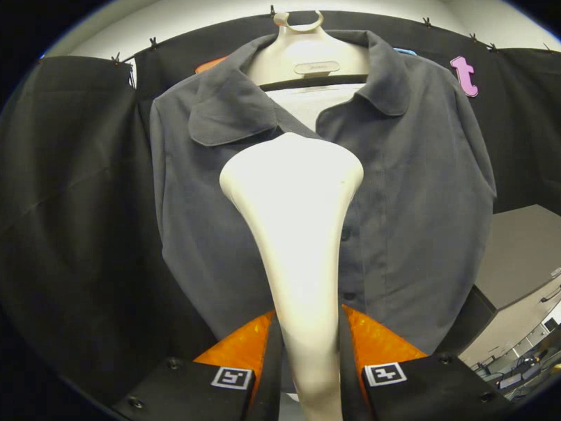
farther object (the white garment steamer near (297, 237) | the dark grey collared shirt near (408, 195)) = dark grey collared shirt
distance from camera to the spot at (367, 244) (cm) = 26
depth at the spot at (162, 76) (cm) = 76
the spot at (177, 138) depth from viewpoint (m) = 0.24
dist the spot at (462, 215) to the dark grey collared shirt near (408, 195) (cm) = 11
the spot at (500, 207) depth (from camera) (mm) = 927
